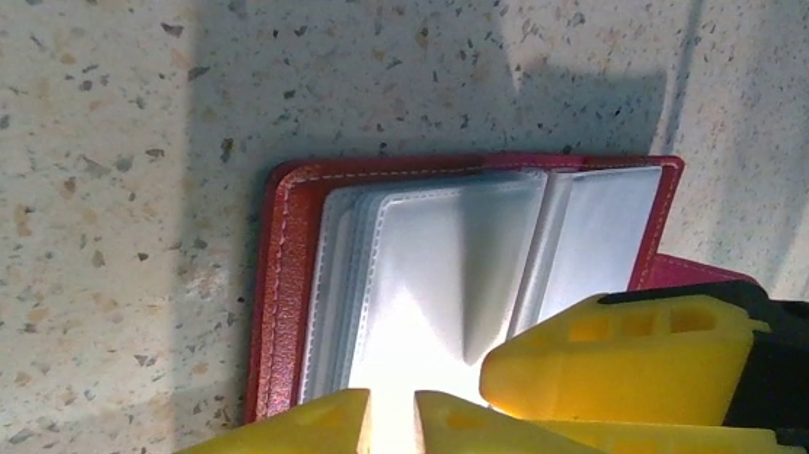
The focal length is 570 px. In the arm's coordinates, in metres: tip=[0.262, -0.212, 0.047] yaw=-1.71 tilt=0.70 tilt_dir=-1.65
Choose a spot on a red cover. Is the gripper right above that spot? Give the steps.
Red cover: pixel (299, 184)
Spot straight below the gripper: (300, 337)
Offset right in the picture ≈ 0.003 m
Offset up in the picture ≈ 0.032 m
Picture right, in the arm's axes = (cos(yaw), sin(yaw)) = (cos(-1.71), sin(-1.71)) = (-0.139, -0.990)
Picture up, in the arm's axes = (-sin(yaw), cos(yaw)) = (0.990, -0.139)
Move = offset right * picture right + offset up * picture up = 0.003 * (-0.139, -0.990) + 0.032 * (0.990, -0.139) = (0.031, -0.007) m
Goal = tip + move = (0.262, -0.212) + (0.031, -0.007) = (0.293, -0.219) m
Length of the move = sqrt(0.031^2 + (-0.007)^2) = 0.032 m
Lined up (within 0.02 m)? 0.032 >= 0.02, so no
